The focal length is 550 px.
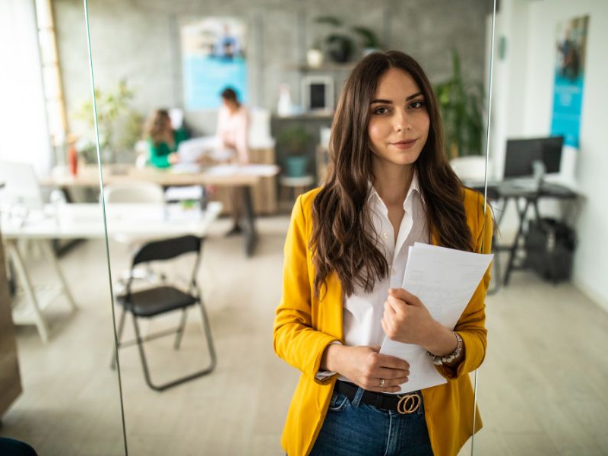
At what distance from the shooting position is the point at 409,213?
112cm

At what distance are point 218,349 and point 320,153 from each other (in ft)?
6.18

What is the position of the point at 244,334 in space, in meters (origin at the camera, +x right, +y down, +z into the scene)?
(-0.36, 0.64, 3.30)

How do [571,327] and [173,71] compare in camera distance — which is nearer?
[571,327]

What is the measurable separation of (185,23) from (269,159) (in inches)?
65.4

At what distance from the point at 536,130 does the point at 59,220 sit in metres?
3.17

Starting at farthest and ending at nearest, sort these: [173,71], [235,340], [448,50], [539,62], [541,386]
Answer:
[173,71] → [539,62] → [235,340] → [448,50] → [541,386]

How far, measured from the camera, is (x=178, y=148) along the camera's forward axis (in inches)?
247

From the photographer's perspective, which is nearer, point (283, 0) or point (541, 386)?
point (541, 386)

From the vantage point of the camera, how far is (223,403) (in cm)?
259

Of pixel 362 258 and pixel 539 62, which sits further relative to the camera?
pixel 539 62

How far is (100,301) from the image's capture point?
11.0 ft

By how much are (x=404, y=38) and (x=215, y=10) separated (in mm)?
4148

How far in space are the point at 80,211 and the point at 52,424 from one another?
4.66ft

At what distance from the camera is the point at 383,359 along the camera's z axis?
101cm

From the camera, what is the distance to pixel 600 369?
1899mm

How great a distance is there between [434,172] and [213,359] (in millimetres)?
2206

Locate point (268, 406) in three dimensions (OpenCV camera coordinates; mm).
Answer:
(-159, 804, 2477)

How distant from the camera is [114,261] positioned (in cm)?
418

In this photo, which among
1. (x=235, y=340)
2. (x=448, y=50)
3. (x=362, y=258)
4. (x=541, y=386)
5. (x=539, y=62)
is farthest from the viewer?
(x=539, y=62)

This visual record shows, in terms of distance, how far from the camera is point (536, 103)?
12.6 feet

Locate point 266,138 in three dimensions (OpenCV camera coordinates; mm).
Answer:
(-439, -1043, 6417)

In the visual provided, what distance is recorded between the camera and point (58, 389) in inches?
95.4
